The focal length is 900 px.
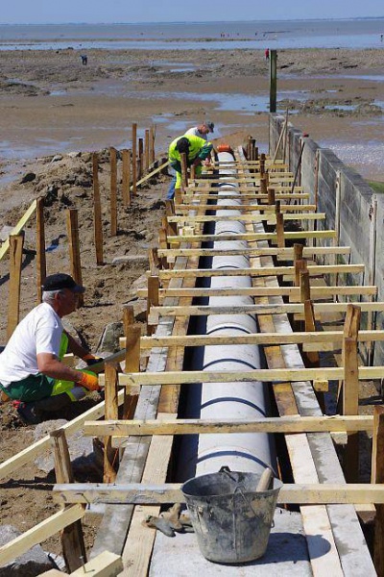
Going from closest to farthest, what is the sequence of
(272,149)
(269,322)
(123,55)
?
1. (269,322)
2. (272,149)
3. (123,55)

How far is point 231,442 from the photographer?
4.92 meters

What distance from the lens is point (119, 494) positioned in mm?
4289

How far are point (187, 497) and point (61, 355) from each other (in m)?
3.67

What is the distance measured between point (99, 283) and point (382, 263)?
16.5 feet

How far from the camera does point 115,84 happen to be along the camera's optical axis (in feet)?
161

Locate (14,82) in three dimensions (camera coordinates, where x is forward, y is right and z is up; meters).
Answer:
(49.38, -9.69, 11.26)

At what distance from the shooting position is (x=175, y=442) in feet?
17.3

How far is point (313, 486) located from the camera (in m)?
4.21

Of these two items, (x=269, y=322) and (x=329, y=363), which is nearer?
(x=269, y=322)

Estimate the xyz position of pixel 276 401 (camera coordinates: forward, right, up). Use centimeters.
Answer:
(542, 51, -68)

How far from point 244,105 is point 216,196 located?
25.9 meters

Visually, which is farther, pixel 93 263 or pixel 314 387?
pixel 93 263

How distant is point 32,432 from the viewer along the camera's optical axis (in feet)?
24.0

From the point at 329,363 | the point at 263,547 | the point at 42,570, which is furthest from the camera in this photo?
the point at 329,363

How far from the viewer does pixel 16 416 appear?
758 centimetres

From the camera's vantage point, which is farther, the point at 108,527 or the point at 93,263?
the point at 93,263

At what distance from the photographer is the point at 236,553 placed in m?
3.78

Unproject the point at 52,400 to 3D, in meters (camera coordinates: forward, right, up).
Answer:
(7.05, -1.09, -0.87)

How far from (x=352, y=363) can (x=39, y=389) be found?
2745mm

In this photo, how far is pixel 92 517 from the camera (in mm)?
5945

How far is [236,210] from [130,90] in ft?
115

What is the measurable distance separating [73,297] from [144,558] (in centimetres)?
315
